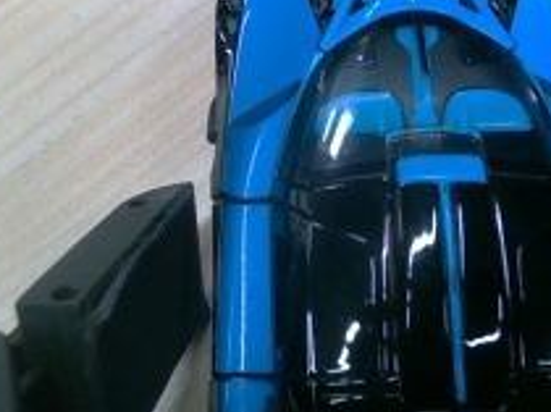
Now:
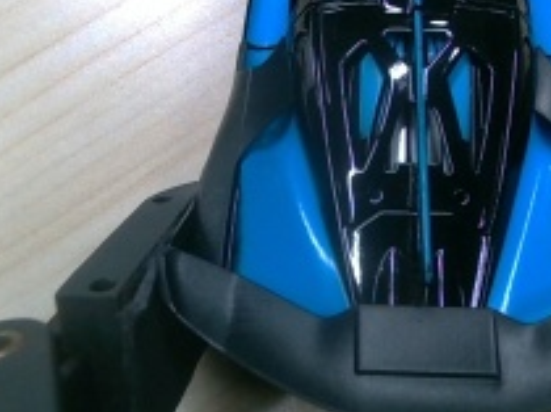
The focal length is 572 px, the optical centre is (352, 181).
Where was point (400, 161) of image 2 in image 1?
out of view
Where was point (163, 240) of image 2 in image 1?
on the gripper
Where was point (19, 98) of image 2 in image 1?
out of view
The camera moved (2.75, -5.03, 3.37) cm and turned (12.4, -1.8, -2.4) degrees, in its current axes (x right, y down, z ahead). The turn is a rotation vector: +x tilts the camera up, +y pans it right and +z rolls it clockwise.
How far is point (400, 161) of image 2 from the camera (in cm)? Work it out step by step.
Match in image 1: out of view, so can't triangulate
Estimated depth ≈ 7.5 cm
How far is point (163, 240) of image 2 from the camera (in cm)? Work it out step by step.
Match in image 1: it moves with the camera, so can't triangulate
Estimated depth ≈ 7.4 cm
